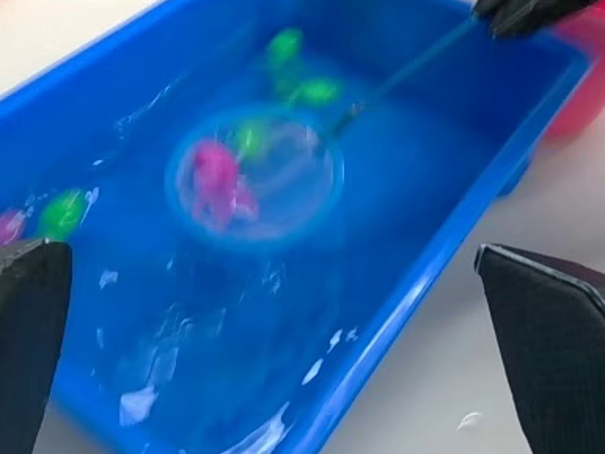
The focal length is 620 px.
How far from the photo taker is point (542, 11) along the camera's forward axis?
0.227 meters

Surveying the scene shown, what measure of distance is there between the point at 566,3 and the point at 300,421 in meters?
0.174

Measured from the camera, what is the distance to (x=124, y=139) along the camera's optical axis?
0.317 metres

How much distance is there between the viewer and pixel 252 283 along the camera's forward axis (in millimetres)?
279

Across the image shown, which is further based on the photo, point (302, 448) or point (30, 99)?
point (30, 99)

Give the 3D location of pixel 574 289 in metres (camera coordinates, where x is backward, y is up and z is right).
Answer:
(-0.076, -0.008, 0.032)

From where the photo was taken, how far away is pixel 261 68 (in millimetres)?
378

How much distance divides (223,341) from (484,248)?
18.2 centimetres

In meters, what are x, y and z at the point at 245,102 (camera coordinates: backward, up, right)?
(-0.357, 0.072, -0.034)

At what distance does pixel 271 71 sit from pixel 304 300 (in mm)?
163

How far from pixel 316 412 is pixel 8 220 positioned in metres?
0.171

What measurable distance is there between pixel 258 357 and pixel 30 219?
125 mm

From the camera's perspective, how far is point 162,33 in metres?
0.310

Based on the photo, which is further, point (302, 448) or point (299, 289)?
point (299, 289)

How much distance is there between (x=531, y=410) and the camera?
8.6 centimetres

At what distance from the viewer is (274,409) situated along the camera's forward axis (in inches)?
9.74

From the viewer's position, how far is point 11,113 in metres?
0.256

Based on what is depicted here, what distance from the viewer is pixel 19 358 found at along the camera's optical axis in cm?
7.2

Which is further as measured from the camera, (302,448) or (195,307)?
(195,307)

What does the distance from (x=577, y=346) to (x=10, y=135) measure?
0.251 metres

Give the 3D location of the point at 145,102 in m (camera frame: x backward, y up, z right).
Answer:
(-0.319, 0.065, -0.083)
